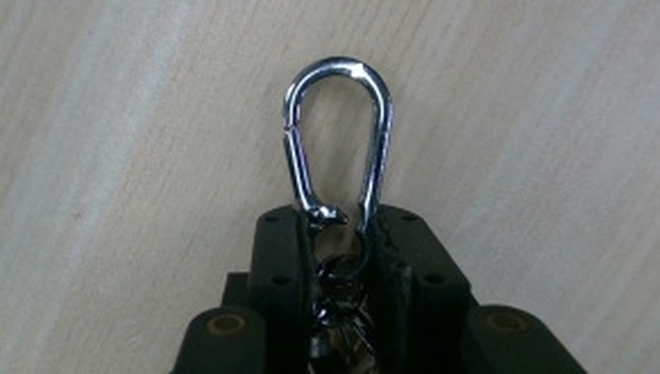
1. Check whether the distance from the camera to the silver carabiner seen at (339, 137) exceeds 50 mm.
yes
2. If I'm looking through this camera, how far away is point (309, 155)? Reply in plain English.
From the viewpoint of this photo, point (309, 155) is 11.1 cm away.
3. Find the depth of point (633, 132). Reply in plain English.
The z-distance from the camera to point (633, 132) is 11.6 cm.
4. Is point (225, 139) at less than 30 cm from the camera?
yes
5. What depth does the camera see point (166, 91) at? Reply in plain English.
Point (166, 91) sits 10.7 cm from the camera.
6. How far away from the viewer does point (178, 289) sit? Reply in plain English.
The range from the camera to point (178, 289) is 11.3 cm.
